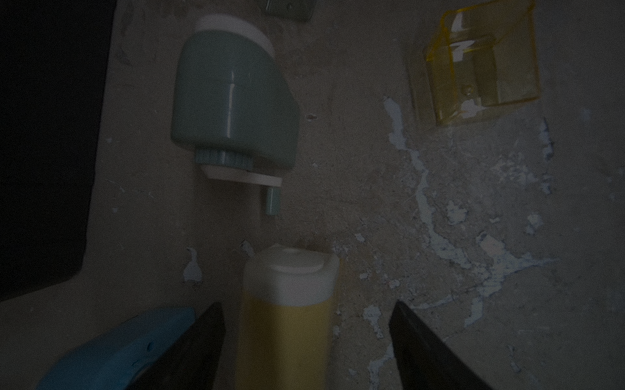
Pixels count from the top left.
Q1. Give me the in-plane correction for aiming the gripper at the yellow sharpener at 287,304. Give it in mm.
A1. Left: 10 millimeters; up: 6 millimeters

